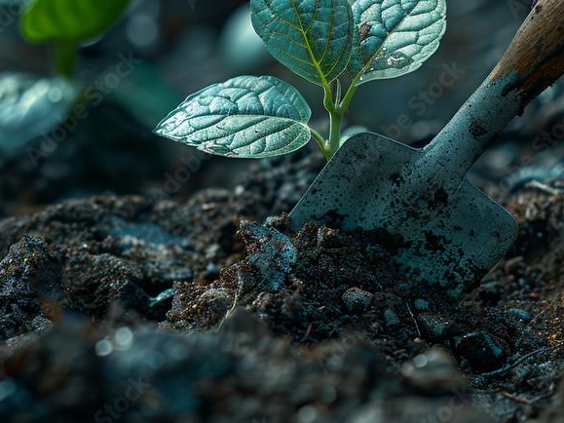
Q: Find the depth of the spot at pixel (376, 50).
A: 0.239 metres
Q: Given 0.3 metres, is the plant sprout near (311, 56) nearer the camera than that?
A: yes
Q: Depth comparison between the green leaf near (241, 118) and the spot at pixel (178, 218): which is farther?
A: the spot at pixel (178, 218)
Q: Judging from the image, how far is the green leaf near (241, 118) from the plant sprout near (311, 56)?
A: 0.029 metres
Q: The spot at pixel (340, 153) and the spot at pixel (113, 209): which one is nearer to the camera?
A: the spot at pixel (340, 153)
